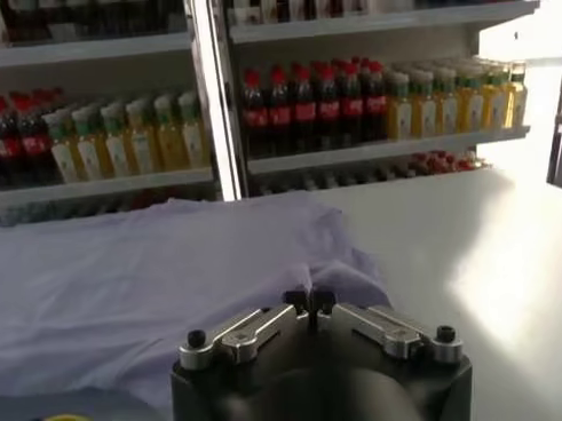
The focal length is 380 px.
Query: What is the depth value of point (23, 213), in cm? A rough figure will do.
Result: 130 cm
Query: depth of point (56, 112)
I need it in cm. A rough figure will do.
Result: 109 cm
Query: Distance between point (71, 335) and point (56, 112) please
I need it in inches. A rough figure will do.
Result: 38 in
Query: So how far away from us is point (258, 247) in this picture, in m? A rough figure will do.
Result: 0.45 m
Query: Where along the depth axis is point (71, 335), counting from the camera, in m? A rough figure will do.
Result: 0.33 m
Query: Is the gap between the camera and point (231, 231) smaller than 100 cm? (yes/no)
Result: Yes
